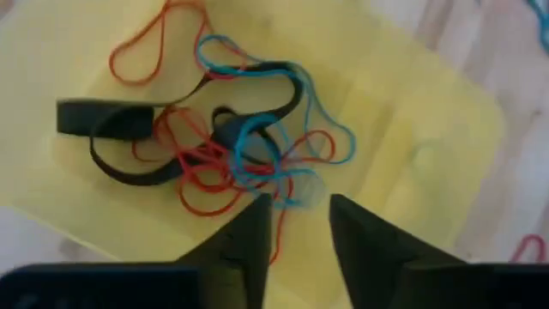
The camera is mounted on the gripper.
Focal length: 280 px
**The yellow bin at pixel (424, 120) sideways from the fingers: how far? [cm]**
11.8 right

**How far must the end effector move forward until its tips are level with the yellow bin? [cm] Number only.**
14.1

